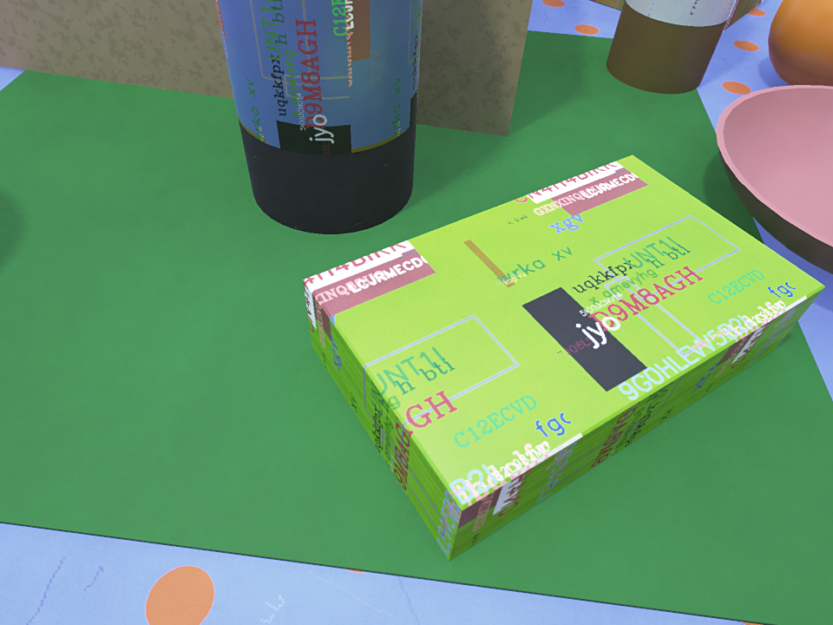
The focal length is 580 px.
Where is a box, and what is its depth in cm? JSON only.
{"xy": [545, 338], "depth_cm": 17.3}
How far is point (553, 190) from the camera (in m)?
0.223
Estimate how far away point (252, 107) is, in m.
0.219
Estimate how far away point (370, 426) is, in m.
0.181
